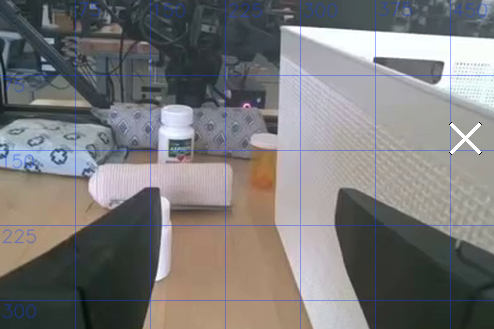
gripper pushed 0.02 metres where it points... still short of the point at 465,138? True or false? true
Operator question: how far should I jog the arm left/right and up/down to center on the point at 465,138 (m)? right 0.077 metres and up 0.010 metres
